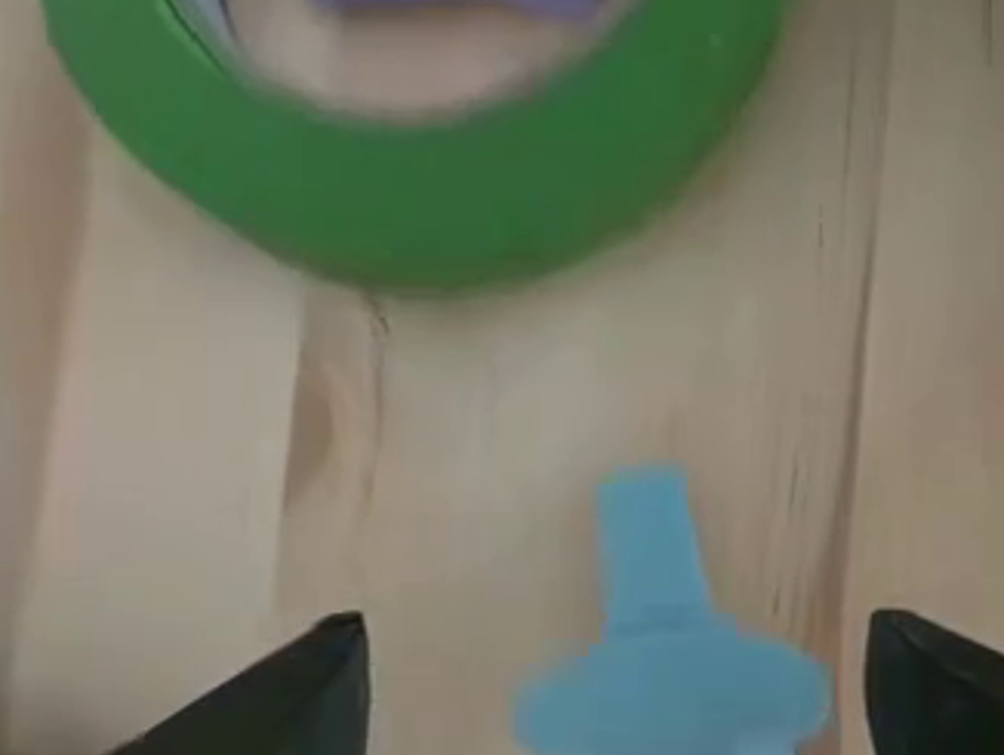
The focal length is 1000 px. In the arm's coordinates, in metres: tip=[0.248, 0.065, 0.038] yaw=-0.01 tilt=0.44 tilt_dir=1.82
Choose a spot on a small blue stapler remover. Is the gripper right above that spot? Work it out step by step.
Small blue stapler remover: at (666, 691)
Going straight down, the gripper lands at: (627, 646)
Gap right in the image: about 0.005 m
Gap up in the image: about -0.005 m
Image right, in the arm's axes = (cos(yaw), sin(yaw)) = (cos(-0.01), sin(-0.01)) = (1.000, -0.010)
Image up, in the arm's axes = (-sin(yaw), cos(yaw)) = (0.010, 1.000)
Move = gap right * image right + gap up * image up = 0.005 * (1.000, -0.010) + (-0.005) * (0.010, 1.000) = (0.005, -0.005) m
Target = tip + move = (0.248, 0.065) + (0.005, -0.005) = (0.253, 0.060) m
Length of the move = sqrt(0.005^2 + (-0.005)^2) = 0.007 m
Lined up (within 0.02 m)? 0.007 < 0.02, so yes
